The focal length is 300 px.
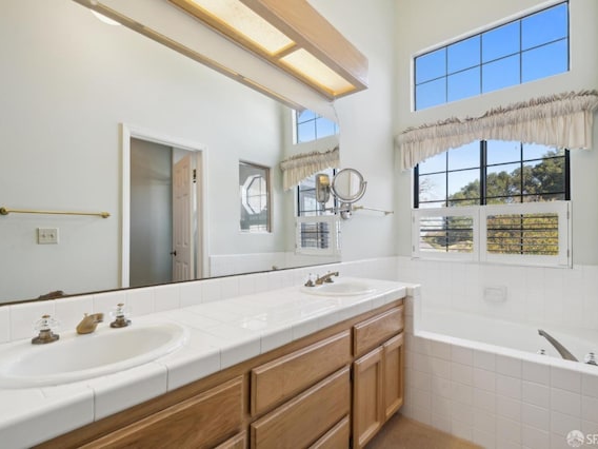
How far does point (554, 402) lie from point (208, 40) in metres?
2.45

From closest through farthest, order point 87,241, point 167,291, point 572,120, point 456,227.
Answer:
point 87,241 → point 167,291 → point 572,120 → point 456,227

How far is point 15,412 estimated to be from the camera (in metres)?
0.52

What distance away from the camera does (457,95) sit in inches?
112

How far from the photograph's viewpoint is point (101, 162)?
1.10 metres

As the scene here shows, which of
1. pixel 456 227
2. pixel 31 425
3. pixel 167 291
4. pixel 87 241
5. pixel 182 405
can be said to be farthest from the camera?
pixel 456 227

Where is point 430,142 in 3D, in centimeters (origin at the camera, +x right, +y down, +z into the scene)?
(127, -79, 285)

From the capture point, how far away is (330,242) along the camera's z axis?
219 centimetres

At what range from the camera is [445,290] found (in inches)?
112

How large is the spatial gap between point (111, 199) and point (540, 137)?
2945 millimetres

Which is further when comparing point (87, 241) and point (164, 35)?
point (164, 35)

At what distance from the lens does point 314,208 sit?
6.72 ft

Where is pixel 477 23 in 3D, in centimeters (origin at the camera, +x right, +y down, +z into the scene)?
(166, -187, 274)

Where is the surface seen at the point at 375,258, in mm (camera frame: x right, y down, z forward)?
(719, 322, 2772)

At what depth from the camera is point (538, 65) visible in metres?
2.48

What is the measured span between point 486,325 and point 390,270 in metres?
0.93

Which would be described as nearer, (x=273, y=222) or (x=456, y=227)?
(x=273, y=222)

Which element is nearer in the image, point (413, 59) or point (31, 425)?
point (31, 425)

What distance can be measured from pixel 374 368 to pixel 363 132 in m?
1.91

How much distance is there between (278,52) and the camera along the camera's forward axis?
1660 mm

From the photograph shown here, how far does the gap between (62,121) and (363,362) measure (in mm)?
1574

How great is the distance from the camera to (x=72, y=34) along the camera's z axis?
3.39 ft

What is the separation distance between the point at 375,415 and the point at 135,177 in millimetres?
1644
